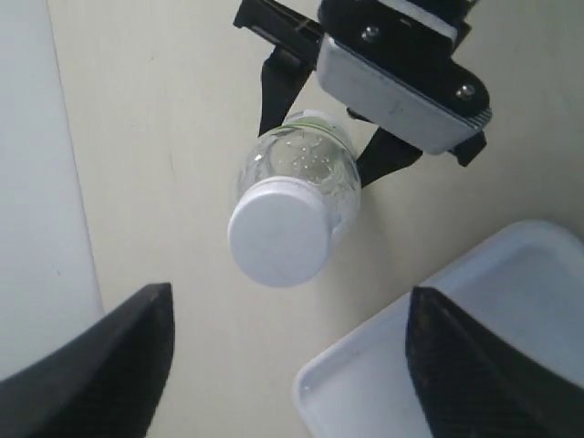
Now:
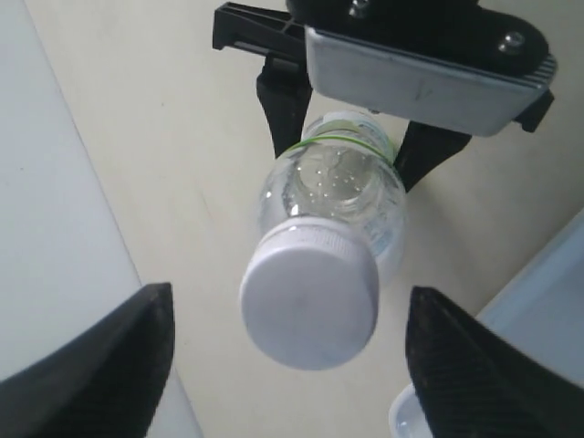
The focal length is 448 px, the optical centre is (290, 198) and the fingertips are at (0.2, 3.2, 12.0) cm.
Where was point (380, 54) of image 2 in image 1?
[375, 72]
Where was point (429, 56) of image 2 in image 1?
[408, 84]
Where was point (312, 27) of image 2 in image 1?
[332, 37]
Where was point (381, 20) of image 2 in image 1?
[382, 48]
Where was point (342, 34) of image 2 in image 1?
[353, 49]
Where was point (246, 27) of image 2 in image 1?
[267, 17]
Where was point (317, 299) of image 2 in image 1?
[290, 233]
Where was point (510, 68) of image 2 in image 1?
[460, 109]
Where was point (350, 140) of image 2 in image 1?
[328, 132]
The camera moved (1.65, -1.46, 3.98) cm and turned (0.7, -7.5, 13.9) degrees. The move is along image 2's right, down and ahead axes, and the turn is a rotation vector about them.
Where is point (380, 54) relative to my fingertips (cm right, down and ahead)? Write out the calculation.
In image 1: (375, 72)
Lens distortion: small
With the camera's turn undone = (375, 72) rotated by (-0.7, 7.5, -13.9) degrees = (403, 50)
Shift in x = 403 - 380 = 23 px
Pixels from centre = 403 - 290 = 113 px
Depth = (focal length × move right - pixels from centre × move ahead) / shift = (448 × 1.65 - 113 × 3.98) / 23 = (739.2 - 449.74) / 23 = 289.46 / 23 = 12.6 cm
Right of the camera = (x - centre x) × depth / focal length = (380 - 290) × 12.6 / 448 = 2.5 cm
Down from the camera = (y - centre y) × depth / focal length = (54 - 198) × 12.6 / 448 = -4.0 cm
From the fingertips = (right, down, depth) - fingertips = (2.5, -4.0, 12.6) - (0.2, 3.2, 12.0) = (2.3, -7.2, 0.6) cm
If I closed now, would that point be between the fingertips? no
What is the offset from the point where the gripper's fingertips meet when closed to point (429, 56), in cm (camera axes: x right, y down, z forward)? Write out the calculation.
In image 1: (408, 84)
Lens distortion: small
With the camera's turn undone = (408, 84) rotated by (-0.7, 7.5, -13.9) degrees = (440, 52)
Shift in x = 440 - 429 = 11 px
Pixels from centre = 440 - 290 = 150 px
Depth = (focal length × move right - pixels from centre × move ahead) / shift = (448 × 1.65 - 150 × 3.98) / 11 = (739.2 - 597) / 11 = 142.2 / 11 = 12.9 cm
Right of the camera = (x - centre x) × depth / focal length = (429 - 290) × 12.9 / 448 = 4.0 cm
Down from the camera = (y - centre y) × depth / focal length = (56 - 198) × 12.9 / 448 = -4.1 cm
From the fingertips = (right, down, depth) - fingertips = (4.0, -4.1, 12.9) - (0.2, 3.2, 12.0) = (3.8, -7.3, 0.9) cm
If I closed now, would that point be between the fingertips? no
